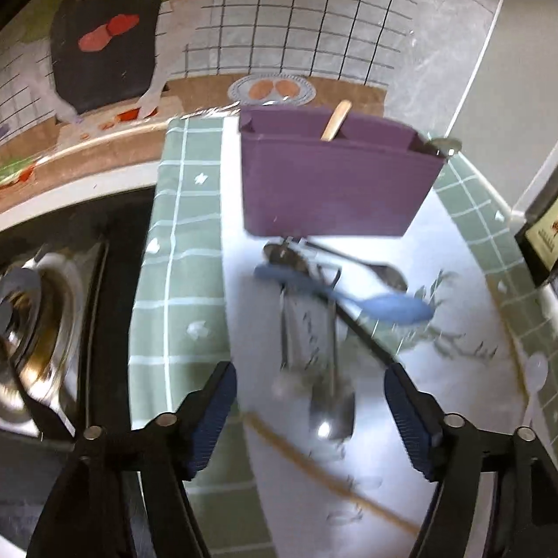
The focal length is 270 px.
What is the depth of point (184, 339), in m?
0.185
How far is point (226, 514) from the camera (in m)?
0.126
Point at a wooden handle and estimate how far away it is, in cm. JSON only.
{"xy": [343, 109], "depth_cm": 21.5}
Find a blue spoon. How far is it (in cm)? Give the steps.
Pixel: (391, 308)
Edges: (254, 275), (432, 317)
Size in the image = sqrt((432 - 254)^2 + (317 - 275)^2) = 183 px
Actual size: about 16.6 cm
Distance = focal length * actual size / size in the image = 270 * 16.6 / 183 = 24.5 cm
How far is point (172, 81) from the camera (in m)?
0.229
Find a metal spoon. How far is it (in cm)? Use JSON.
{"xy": [389, 275], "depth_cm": 25.8}
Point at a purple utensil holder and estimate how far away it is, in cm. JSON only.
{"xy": [365, 182], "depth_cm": 21.7}
